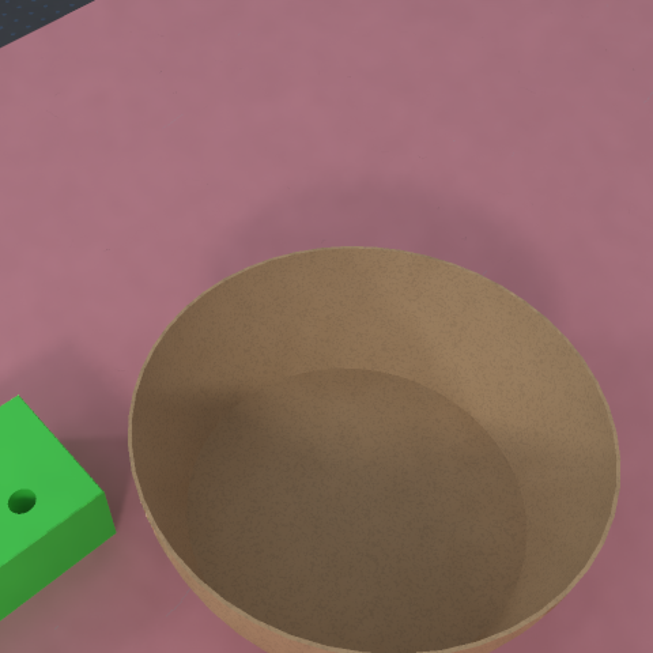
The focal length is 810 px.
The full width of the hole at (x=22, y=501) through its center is 1.0 centimeters.
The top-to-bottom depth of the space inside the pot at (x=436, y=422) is 6.2 centimeters.
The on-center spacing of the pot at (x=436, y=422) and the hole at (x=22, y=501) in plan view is 12.6 centimeters.
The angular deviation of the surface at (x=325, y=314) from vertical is 14 deg.
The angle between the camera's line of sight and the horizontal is 49 deg.
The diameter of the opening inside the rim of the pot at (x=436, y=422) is 16.4 centimeters.
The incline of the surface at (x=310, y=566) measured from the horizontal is 0 deg.
